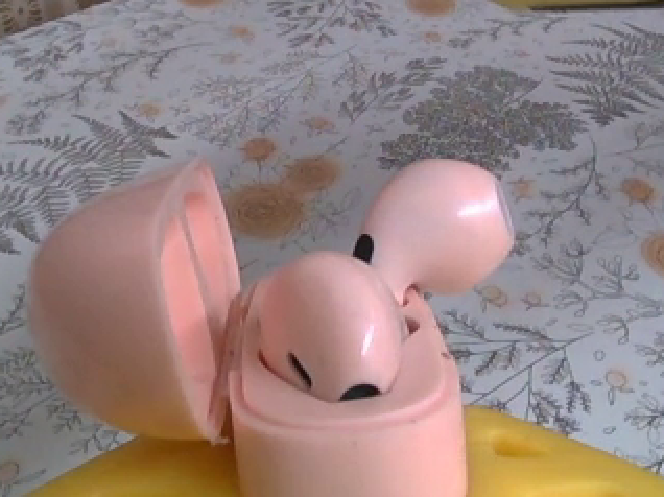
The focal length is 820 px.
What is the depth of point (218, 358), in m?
0.07
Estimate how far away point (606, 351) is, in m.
0.37
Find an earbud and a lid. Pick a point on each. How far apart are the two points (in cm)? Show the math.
Earbud: at (328, 318), depth ≈ 6.7 cm
Lid: at (134, 280), depth ≈ 6.3 cm
Difference across the image ≈ 1.5 cm
Depth difference = 6.7 - 6.3 = 0.4 cm
Total distance = √(difference across the image² + depth difference²) = √(1.5² + 0.4²) = 1.6 cm
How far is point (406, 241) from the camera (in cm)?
9.0
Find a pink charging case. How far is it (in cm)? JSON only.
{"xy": [353, 485], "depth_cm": 6.2}
